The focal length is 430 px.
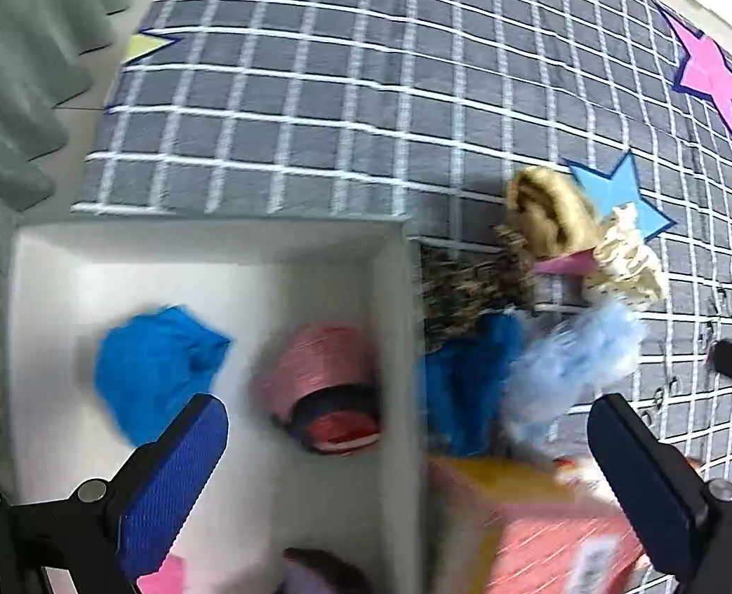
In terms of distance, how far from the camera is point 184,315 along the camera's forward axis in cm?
22.6

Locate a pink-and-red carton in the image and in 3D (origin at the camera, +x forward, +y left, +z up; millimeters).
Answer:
(529,560), at (128, -57, -98)

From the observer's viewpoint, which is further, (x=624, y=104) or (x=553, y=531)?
(x=624, y=104)

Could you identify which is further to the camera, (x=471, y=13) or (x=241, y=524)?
(x=471, y=13)

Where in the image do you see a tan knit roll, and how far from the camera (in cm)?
(547,210), 23.5 cm

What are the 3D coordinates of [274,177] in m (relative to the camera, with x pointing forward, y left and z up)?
(0.274, 0.062, 0.078)

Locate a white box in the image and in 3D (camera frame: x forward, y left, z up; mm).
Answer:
(207, 245), at (216, 84, 26)

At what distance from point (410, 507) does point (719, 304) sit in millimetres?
375

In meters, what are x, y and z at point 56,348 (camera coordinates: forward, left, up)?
(0.203, 0.182, -0.032)

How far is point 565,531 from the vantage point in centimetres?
13.0

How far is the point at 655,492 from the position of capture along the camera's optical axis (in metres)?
0.07

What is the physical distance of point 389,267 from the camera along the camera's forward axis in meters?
0.22

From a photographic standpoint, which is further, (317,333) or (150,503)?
(317,333)

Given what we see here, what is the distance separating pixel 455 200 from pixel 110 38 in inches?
39.53

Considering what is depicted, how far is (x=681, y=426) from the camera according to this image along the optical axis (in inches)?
12.02

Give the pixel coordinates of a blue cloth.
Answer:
[154,372]

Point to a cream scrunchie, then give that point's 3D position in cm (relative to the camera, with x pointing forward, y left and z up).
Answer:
(625, 257), at (25.7, -17.8, 2.6)

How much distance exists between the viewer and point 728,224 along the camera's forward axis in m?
0.34

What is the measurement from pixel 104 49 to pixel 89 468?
1.01m

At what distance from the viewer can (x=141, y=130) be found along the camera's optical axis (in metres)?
0.26

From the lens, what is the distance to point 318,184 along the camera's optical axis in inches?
10.94

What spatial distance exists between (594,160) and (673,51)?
0.818ft
